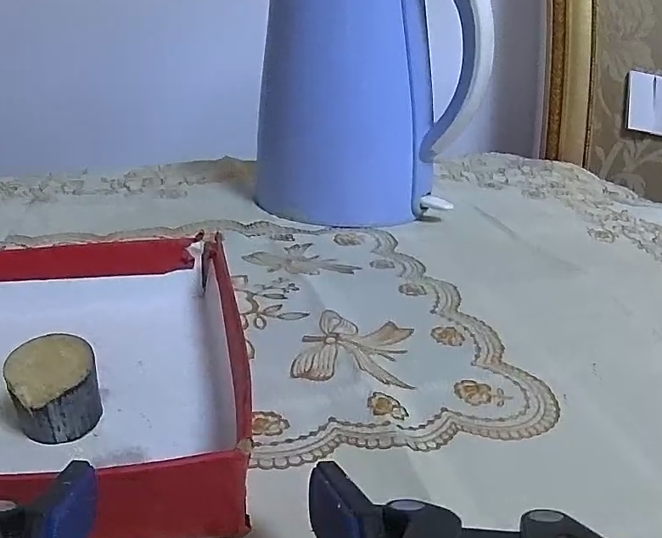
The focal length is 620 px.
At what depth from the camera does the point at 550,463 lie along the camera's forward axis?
0.234m

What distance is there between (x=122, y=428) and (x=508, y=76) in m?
0.944

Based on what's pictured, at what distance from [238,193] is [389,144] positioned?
0.156 metres

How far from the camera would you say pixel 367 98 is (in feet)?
1.575

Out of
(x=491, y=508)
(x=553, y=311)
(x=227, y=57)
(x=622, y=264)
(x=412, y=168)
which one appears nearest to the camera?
(x=491, y=508)

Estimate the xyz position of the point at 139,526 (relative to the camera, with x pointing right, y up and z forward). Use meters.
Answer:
(-0.055, -0.077, 0.172)

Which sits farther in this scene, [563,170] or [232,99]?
[232,99]

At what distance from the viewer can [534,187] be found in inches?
26.79

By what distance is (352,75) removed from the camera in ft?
1.556

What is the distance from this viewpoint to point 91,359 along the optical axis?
0.223 meters

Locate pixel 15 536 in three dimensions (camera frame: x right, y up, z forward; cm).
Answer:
(-4.7, -4.1, 8.2)

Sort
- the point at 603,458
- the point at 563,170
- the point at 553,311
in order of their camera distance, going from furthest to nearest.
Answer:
1. the point at 563,170
2. the point at 553,311
3. the point at 603,458

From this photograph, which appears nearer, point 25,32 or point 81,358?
point 81,358

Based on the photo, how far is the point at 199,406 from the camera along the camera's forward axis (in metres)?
0.252

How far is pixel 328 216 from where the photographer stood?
0.504 meters

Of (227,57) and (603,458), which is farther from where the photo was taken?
(227,57)

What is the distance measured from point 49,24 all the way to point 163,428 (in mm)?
1145

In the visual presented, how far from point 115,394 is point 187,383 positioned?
0.104 feet

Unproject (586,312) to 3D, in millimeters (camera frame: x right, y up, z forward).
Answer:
(161, -24, 374)

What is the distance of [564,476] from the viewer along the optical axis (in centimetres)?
22.7

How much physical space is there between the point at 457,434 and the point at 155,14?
1065 millimetres

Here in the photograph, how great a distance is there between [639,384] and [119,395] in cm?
25.3

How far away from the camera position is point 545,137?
93.0 cm
